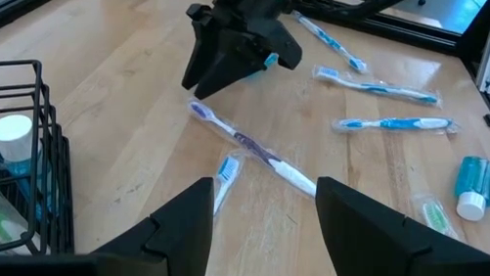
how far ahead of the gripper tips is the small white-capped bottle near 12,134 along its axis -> around 7.9 cm
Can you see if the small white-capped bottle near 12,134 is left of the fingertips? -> yep
